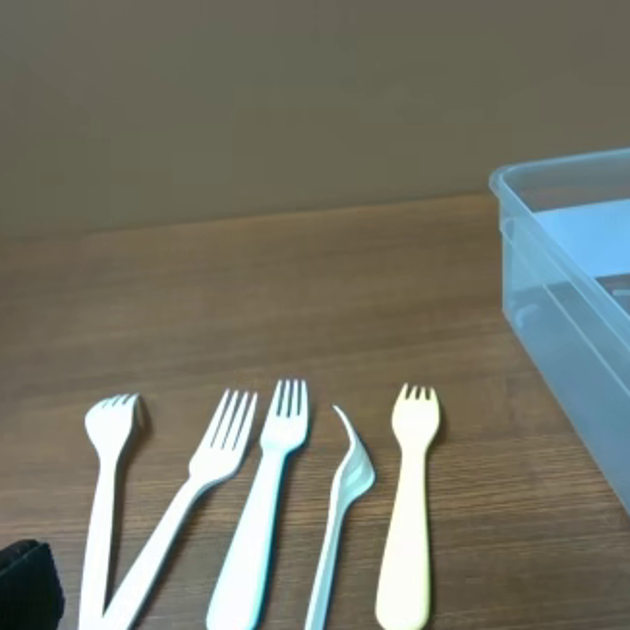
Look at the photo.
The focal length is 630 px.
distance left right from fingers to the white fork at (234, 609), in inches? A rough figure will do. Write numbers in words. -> left two inches
